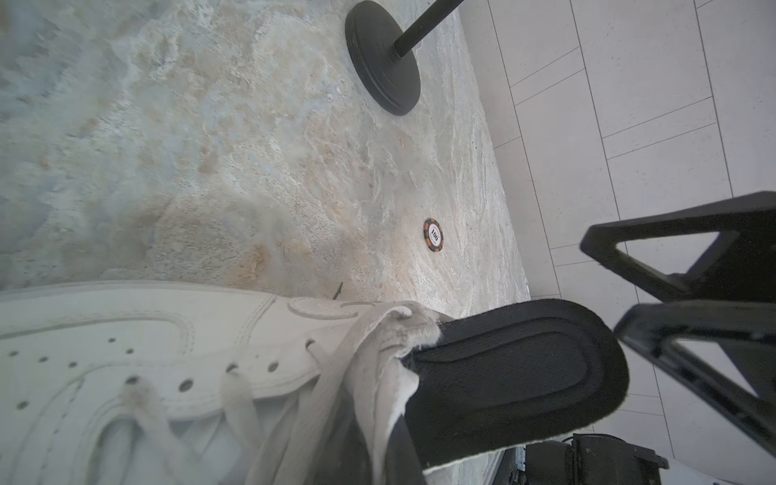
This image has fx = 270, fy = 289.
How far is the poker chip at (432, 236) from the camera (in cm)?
31.0
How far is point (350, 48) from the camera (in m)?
0.27
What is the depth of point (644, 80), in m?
0.45
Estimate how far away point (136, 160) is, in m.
0.14
